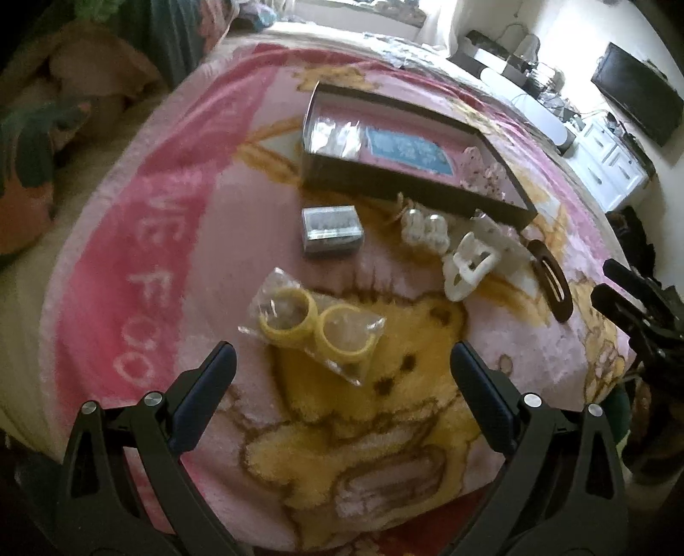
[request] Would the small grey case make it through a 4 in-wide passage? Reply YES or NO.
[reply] YES.
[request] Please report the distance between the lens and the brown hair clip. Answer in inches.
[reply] 9.4
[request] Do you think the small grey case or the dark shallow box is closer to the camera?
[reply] small grey case
